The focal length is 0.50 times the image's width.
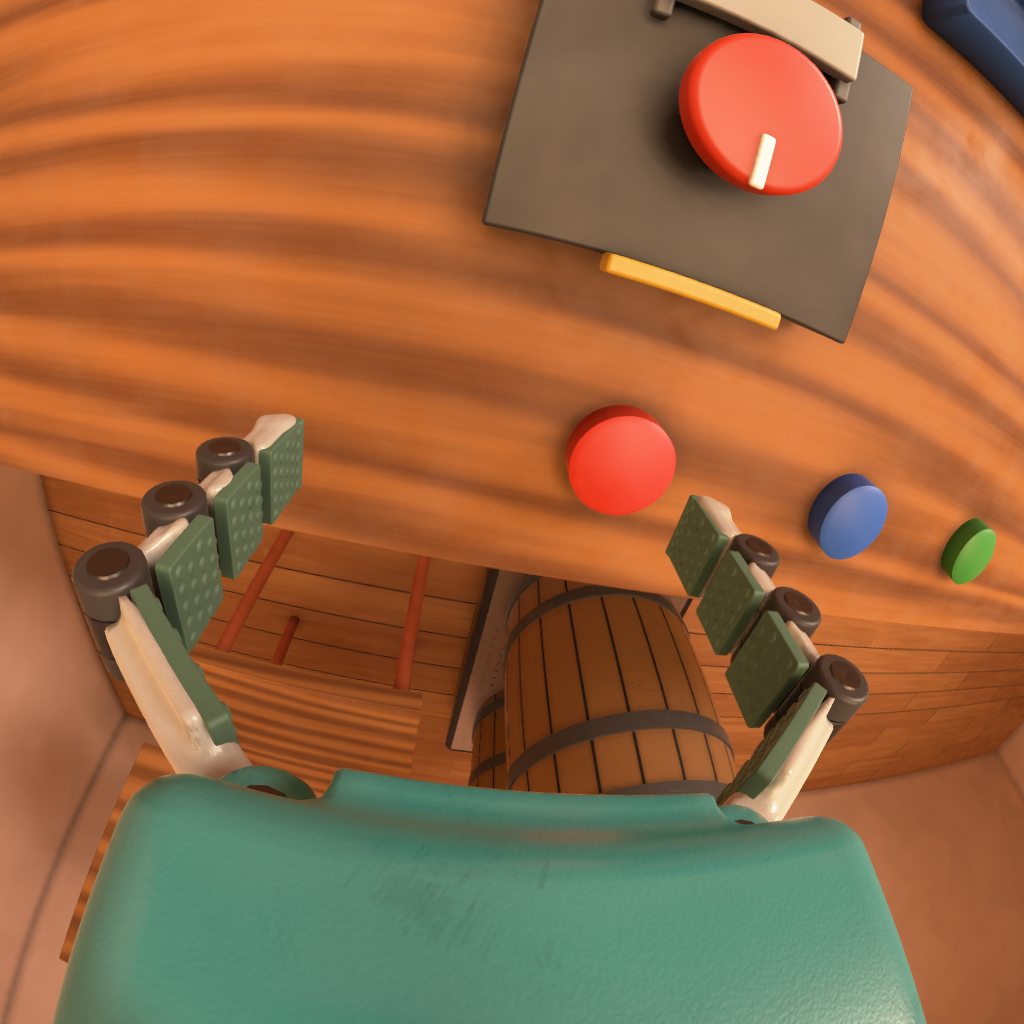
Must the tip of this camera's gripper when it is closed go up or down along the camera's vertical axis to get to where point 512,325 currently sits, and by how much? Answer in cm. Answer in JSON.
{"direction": "up", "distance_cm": 8.8}

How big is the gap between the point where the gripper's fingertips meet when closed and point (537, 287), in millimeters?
140

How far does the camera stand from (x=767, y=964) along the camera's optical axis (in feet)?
0.095

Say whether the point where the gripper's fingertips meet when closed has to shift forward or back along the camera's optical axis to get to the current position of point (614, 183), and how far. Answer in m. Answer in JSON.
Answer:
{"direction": "forward", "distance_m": 0.022}

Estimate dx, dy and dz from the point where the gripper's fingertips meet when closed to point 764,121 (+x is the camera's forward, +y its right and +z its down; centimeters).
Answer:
(-2.2, 9.3, -13.0)

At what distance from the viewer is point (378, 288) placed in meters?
0.237

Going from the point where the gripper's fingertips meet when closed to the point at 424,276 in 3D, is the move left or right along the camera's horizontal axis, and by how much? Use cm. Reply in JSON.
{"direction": "left", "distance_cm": 3.9}

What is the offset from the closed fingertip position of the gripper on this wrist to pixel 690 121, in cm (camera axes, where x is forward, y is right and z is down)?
(-1.6, 6.6, -12.8)

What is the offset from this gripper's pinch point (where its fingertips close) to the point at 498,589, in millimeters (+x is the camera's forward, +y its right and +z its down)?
(933, -24, 172)

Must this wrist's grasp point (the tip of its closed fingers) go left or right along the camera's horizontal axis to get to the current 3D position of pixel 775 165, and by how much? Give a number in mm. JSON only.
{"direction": "right", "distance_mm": 98}

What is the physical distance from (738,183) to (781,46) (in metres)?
0.062

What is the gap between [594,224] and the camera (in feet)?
0.593

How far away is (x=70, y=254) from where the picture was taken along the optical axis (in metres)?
0.203

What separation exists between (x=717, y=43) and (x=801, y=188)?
6.2 centimetres

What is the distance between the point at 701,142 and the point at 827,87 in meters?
0.062

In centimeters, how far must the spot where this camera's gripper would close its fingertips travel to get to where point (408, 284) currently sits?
14.6

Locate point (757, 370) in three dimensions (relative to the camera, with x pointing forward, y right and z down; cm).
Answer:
(26.3, 14.0, -8.1)

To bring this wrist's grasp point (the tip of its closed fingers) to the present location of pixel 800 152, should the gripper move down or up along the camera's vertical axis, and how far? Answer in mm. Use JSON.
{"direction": "up", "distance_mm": 123}

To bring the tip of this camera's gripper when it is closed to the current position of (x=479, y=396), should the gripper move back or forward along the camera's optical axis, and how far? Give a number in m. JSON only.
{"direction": "forward", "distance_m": 0.120}

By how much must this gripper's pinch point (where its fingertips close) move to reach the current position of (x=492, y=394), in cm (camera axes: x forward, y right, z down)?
(11.9, -0.6, -5.6)
